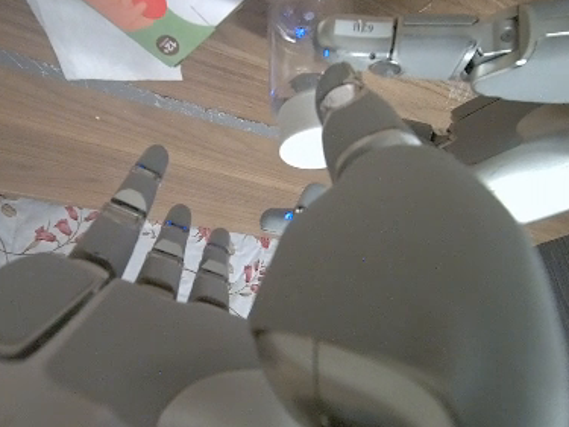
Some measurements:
Between the spot at pixel [248, 230] and the spot at pixel [172, 120], which is nearer the lens? Answer: the spot at pixel [172, 120]
Between the spot at pixel [140, 90] and the spot at pixel [108, 173], which is nearer the lens? Answer: the spot at pixel [140, 90]
Between the spot at pixel [410, 111] and the spot at pixel [498, 0], which is nearer the lens? Answer: the spot at pixel [498, 0]
Is the spot at pixel [61, 207] more than 25 centimeters from where the picture was taken? Answer: yes
If you measured straight from the spot at pixel [140, 90] to the spot at pixel [172, 120] with a ruler, what would you get, in cm? Answer: about 4.7 centimeters
Estimate the true distance between the spot at pixel [410, 111] and the spot at pixel [498, 0]. Measure in cm. Answer: about 11.2 centimeters
how far between the spot at pixel [108, 173] and the spot at pixel [248, 230]
Measure in cm. Answer: about 26.1 centimeters
